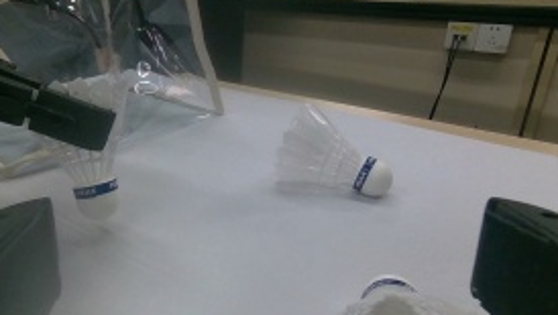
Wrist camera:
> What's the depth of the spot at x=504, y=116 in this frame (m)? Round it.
1.46 m
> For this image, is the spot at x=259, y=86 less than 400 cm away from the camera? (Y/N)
Y
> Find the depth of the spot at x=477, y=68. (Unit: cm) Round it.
145 cm
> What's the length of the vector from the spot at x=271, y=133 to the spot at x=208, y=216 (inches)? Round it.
7 in
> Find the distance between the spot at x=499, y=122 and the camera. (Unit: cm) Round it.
147 cm
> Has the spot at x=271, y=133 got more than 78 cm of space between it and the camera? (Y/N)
N
